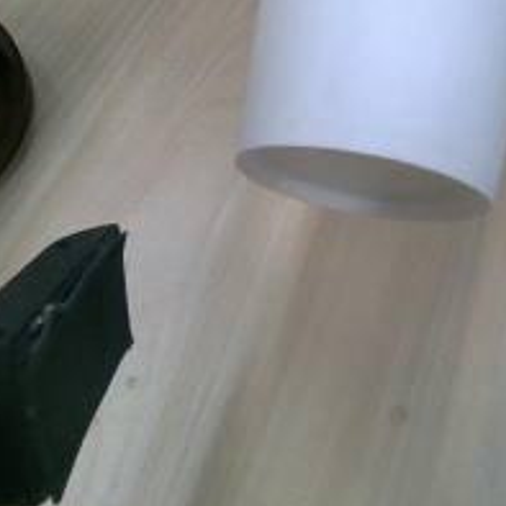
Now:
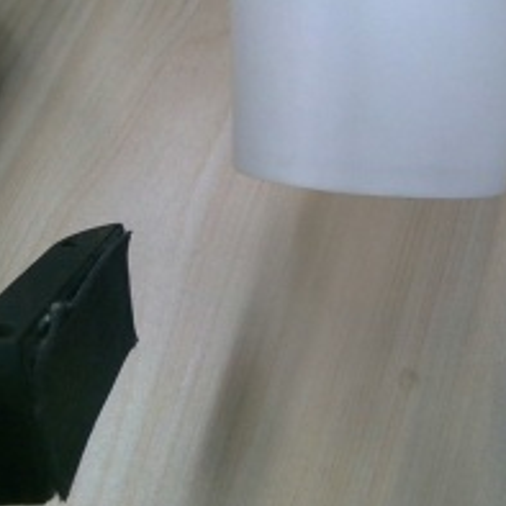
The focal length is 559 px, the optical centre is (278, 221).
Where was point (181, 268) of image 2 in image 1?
[194, 302]
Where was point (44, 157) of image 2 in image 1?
[75, 195]
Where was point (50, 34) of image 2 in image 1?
[87, 87]
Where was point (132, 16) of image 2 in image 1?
[162, 77]
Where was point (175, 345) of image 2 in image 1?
[185, 373]
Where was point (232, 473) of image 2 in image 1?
[232, 497]
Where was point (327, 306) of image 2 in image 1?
[326, 345]
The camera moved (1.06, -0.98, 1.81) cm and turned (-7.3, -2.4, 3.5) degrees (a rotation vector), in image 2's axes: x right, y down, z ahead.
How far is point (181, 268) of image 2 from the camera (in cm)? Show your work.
Same point in image 1: (194, 302)
Lens distortion: small
Corrected for the turn = (194, 302) rotated by (7.3, 2.4, -3.5) degrees = (221, 234)
Parallax in x = 221 - 181 = 40 px
Pixels from centre = 221 - 278 = -57 px
Depth = (focal length * move right - pixels from centre * move ahead) / parallax = (559 * 1.06 - (-57) * 1.81) / 40 = (592.54 - (-103.17)) / 40 = 695.71 / 40 = 17.4 cm
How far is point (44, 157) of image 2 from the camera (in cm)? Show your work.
Same point in image 1: (75, 195)
Lens distortion: small
Corrected for the turn = (75, 195) rotated by (7.3, 2.4, -3.5) degrees = (95, 136)
Parallax in x = 95 - 44 = 51 px
Pixels from centre = 95 - 278 = -183 px
Depth = (focal length * move right - pixels from centre * move ahead) / parallax = (559 * 1.06 - (-183) * 1.81) / 51 = (592.54 - (-331.23)) / 51 = 923.77 / 51 = 18.1 cm
